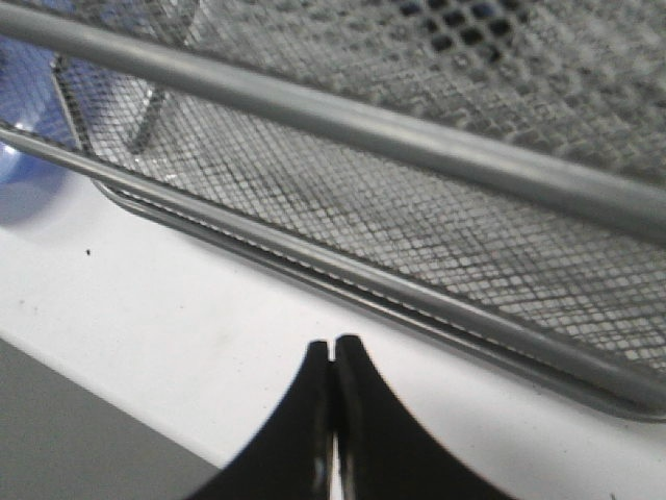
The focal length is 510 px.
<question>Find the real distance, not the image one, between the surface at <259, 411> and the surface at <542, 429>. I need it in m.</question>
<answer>0.116 m.</answer>
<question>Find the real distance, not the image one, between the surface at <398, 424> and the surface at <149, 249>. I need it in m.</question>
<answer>0.214 m.</answer>
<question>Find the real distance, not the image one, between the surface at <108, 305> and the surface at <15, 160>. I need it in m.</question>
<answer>0.093 m.</answer>
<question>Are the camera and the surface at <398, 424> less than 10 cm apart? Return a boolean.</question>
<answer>True</answer>
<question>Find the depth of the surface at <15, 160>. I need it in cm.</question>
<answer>27.3 cm.</answer>
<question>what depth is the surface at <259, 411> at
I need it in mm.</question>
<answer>227 mm.</answer>
